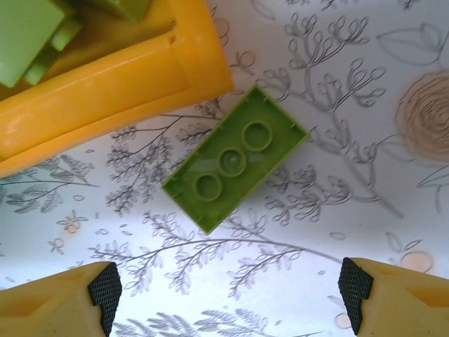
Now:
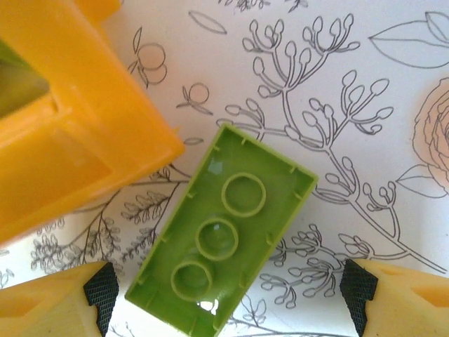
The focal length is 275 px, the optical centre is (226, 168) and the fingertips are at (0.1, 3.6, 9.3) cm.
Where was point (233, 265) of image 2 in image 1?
[239, 182]
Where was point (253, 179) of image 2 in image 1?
[266, 126]
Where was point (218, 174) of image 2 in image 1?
[243, 118]
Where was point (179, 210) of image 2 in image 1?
[211, 137]
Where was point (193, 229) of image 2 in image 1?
[217, 152]
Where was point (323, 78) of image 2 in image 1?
[337, 61]
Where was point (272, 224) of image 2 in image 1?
[271, 159]
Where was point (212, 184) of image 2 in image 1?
[237, 124]
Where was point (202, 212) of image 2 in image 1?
[226, 142]
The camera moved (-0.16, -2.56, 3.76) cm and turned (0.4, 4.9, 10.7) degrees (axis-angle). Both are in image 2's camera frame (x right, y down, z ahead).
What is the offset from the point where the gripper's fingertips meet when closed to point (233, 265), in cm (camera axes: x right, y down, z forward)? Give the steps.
Same point in image 1: (239, 182)
Lens distortion: small
Without the rotation = (239, 182) rotated by (-0.4, -4.9, -10.7) degrees = (218, 183)
Parallax in y = 183 - 265 = -82 px
Pixels from centre = 183 - 168 = 15 px
Depth = (focal length * move down - pixels from centre * move ahead) / parallax = (275 * (-2.56) - 15 * 3.76) / (-82) = (-704 - 56.4) / (-82) = -760.4 / (-82) = 9.3 cm
Right of the camera = (x - centre x) * depth / focal length = (233 - 226) * 9.3 / 275 = 0.2 cm
Down from the camera = (y - centre y) * depth / focal length = (265 - 168) * 9.3 / 275 = 3.3 cm
From the fingertips = (right, down, depth) - fingertips = (0.2, 3.3, 9.3) - (0.1, 3.6, 9.3) = (0.1, -0.3, 0.0) cm
Is that point where the fingertips would close? yes
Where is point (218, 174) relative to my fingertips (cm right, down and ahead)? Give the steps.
Same point in image 1: (243, 118)
Lens distortion: small
Without the rotation = (243, 118) rotated by (-0.4, -4.9, -10.7) degrees = (210, 120)
Parallax in y = 120 - 174 = -54 px
Pixels from centre = 120 - 168 = -48 px
Depth = (focal length * move down - pixels from centre * move ahead) / parallax = (275 * (-2.56) - (-48) * 3.76) / (-54) = (-704 - (-180.48)) / (-54) = -523.52 / (-54) = 9.7 cm
Right of the camera = (x - centre x) * depth / focal length = (218 - 226) * 9.7 / 275 = -0.3 cm
Down from the camera = (y - centre y) * depth / focal length = (174 - 168) * 9.7 / 275 = 0.2 cm
From the fingertips = (right, down, depth) - fingertips = (-0.3, 0.2, 9.7) - (0.1, 3.6, 9.3) = (-0.4, -3.4, 0.4) cm
Is that point where the fingertips would close? no
